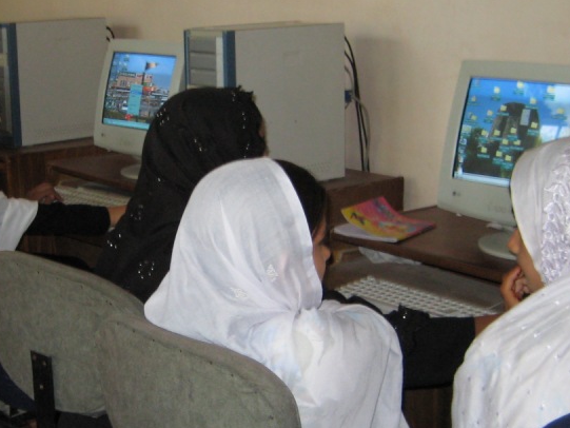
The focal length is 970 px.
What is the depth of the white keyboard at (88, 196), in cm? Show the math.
Endpoints: (56, 191), (129, 198)
Actual span ≈ 22.9 cm
Span in pixels = sqrt((129 - 56)^2 + (198 - 191)^2) = 73 px
Distance = focal length * actual span / span in pixels = 970 * 22.9 / 73 = 304.3 cm
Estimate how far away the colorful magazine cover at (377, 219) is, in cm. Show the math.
Endpoints: (341, 213), (433, 226)
Actual span ≈ 22.5 cm
Span in pixels = sqrt((433 - 341)^2 + (226 - 213)^2) = 93 px
Distance = focal length * actual span / span in pixels = 970 * 22.5 / 93 = 234.7 cm
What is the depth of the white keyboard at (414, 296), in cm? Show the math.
Endpoints: (358, 279), (490, 315)
Actual span ≈ 29.5 cm
Span in pixels = sqrt((490 - 358)^2 + (315 - 279)^2) = 137 px
Distance = focal length * actual span / span in pixels = 970 * 29.5 / 137 = 208.9 cm
